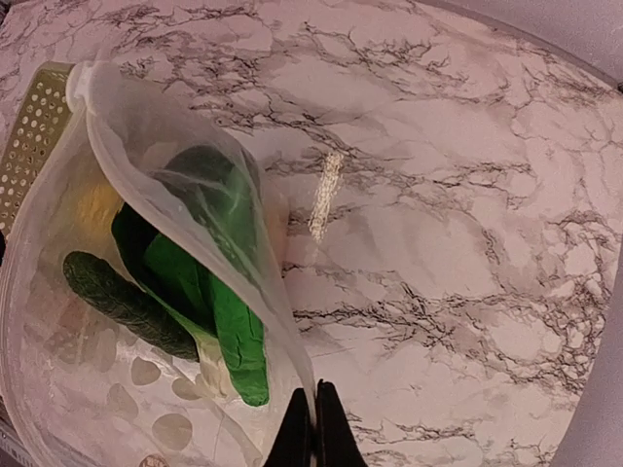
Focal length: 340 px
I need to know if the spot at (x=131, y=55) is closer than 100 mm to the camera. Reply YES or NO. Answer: NO
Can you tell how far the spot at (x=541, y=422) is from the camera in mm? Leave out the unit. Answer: 301
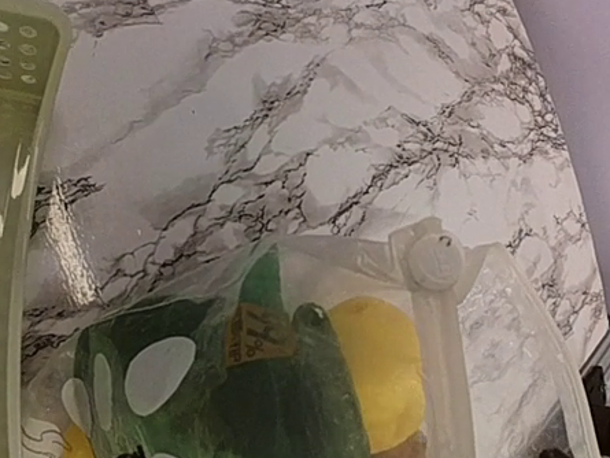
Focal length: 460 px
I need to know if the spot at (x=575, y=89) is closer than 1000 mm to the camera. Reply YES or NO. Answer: YES
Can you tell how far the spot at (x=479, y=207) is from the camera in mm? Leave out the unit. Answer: 427
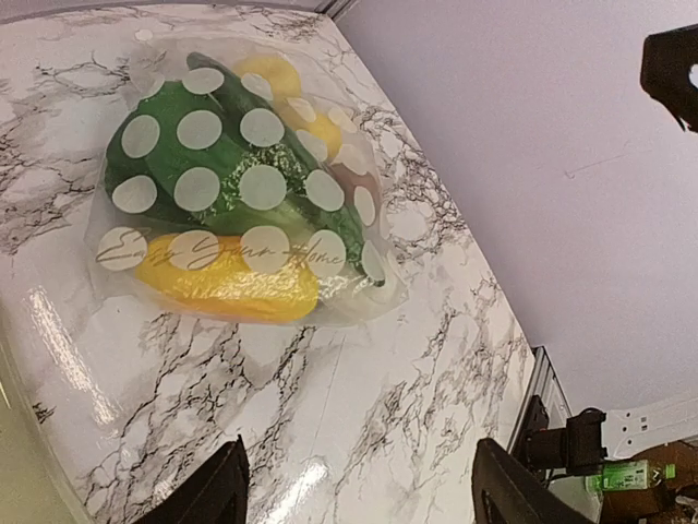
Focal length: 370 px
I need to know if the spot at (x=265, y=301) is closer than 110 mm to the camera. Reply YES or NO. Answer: NO
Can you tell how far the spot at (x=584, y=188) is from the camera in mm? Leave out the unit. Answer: 472
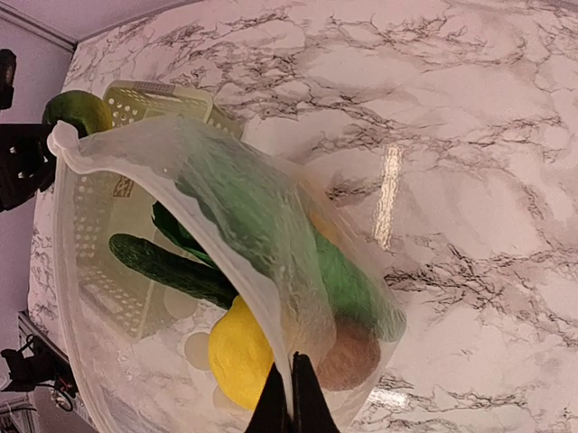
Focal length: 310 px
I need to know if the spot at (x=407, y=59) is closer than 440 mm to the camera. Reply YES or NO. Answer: YES
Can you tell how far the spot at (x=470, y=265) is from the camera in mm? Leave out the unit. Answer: 269
